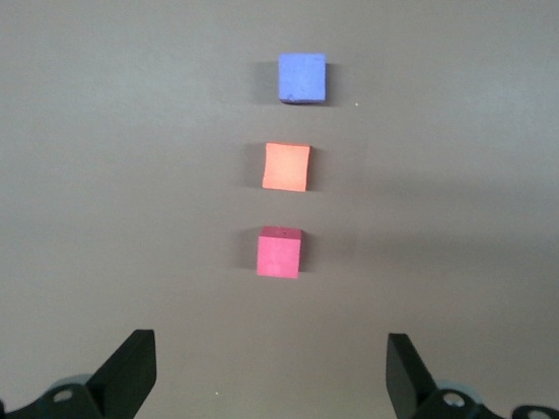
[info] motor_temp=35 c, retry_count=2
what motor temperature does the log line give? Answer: 35 c
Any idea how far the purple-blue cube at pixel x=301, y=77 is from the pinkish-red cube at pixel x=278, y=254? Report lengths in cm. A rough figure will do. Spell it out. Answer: Twenty-four centimetres
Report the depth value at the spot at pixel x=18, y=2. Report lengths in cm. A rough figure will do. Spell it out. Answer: Fifty-seven centimetres
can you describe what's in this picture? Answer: three coloured cubes sit in a rough column on a plain grey surface, with two black gripper fingers poking in at the bottom corners.
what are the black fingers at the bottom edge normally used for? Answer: gripping and picking things up
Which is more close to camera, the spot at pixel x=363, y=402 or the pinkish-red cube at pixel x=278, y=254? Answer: The pinkish-red cube at pixel x=278, y=254
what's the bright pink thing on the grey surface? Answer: a small cube
